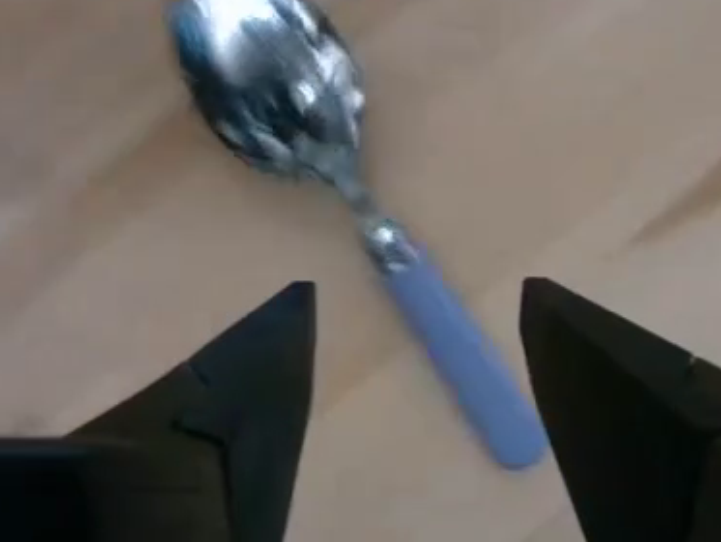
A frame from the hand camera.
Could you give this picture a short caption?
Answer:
A spoon between two dark gripper fingers
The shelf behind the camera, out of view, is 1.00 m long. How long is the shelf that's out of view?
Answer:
1.00 m
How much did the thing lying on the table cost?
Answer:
I can't tell its price from a photo.
What planar nudge makes the fingers point straight at the purple-blue handle located at (464,359)? Answer in cm. A rough figure will do.
Answer:
Right by 2 centimetres; down by 5 centimetres.
How far is the purple-blue handle located at (464,359) in front of your fingers, counting only the direction they point? Answer in cm. A rough figure will do.
Answer:
Approx. 5 centimetres.
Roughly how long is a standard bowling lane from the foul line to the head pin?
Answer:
It's about 18.3 metres, or 60 feet.
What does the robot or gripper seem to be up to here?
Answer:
Probably picking something up
